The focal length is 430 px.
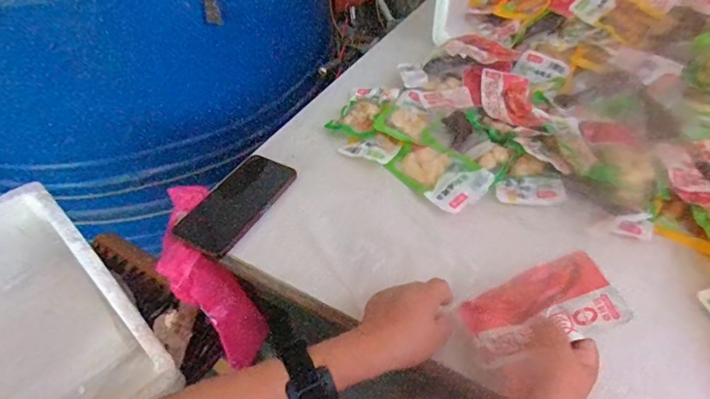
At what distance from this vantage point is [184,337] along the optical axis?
571 millimetres

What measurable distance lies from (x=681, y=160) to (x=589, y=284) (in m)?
0.295

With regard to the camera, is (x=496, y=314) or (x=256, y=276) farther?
(x=256, y=276)

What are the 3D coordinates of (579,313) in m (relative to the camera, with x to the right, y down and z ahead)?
(0.195, 0.100, 0.378)

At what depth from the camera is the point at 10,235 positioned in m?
0.599

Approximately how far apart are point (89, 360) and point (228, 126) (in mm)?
538

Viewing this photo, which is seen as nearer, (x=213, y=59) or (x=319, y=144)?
(x=319, y=144)

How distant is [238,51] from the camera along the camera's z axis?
0.848 metres

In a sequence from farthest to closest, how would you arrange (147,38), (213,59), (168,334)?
(213,59) > (147,38) > (168,334)

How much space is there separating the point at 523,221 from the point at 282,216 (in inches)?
11.58

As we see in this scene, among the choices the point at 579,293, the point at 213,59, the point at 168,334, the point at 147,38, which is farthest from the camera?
the point at 213,59

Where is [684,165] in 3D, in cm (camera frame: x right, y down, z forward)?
(41.1, -4.2, 54.2)

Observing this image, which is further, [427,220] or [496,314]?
[427,220]

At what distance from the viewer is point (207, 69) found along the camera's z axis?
831 mm

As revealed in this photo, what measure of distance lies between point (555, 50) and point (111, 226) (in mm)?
932

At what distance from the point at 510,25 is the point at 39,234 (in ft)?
2.618

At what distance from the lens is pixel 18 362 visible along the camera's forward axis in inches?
21.94

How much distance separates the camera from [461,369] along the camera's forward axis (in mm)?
394

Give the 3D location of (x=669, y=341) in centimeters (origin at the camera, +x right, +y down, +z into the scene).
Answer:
(31.8, 14.4, 44.0)

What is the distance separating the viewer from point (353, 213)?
0.538 meters

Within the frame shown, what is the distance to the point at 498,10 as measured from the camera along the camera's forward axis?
777mm

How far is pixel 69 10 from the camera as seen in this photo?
0.658 metres

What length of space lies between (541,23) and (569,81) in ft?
0.425
